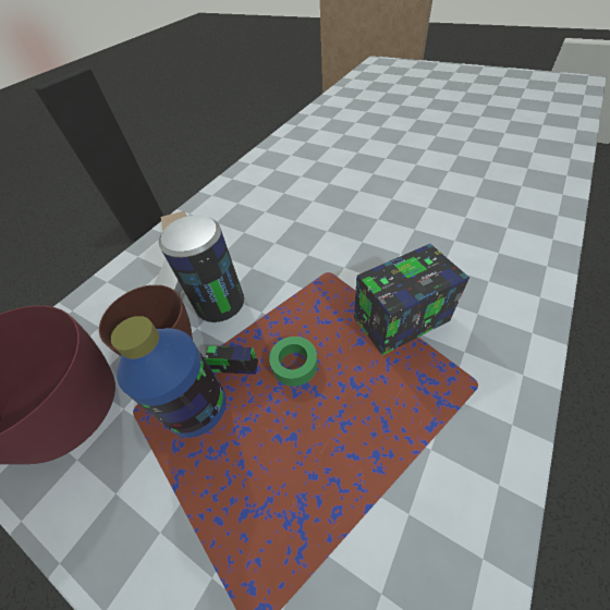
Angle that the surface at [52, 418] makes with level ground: 87 degrees
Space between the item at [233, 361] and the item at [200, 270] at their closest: 52 millimetres
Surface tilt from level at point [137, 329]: 0 degrees
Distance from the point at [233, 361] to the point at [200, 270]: 102 millimetres
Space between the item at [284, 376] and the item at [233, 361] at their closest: 17 millimetres
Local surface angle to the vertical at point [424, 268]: 90 degrees
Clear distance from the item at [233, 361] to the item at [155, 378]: 7 millimetres
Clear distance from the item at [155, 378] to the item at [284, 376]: 56 millimetres
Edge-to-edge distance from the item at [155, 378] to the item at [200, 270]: 74 millimetres
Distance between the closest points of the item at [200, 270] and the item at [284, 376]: 80 millimetres
